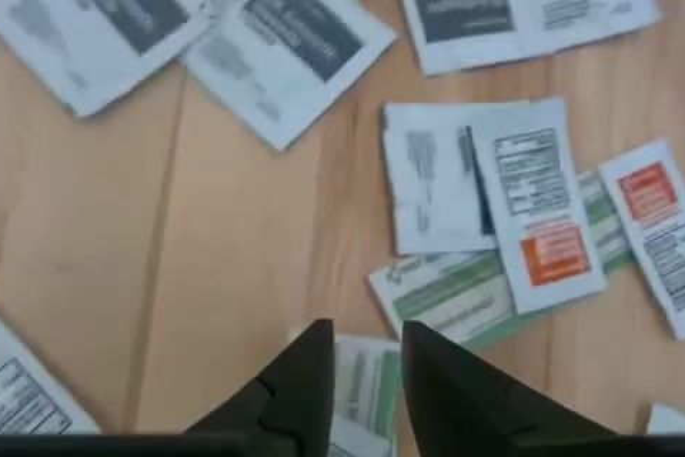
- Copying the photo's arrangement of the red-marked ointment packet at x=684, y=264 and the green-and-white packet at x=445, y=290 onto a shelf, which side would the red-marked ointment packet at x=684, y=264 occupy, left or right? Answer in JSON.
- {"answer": "right"}
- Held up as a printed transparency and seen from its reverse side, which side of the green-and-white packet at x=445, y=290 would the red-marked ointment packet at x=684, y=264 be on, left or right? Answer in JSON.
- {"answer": "left"}
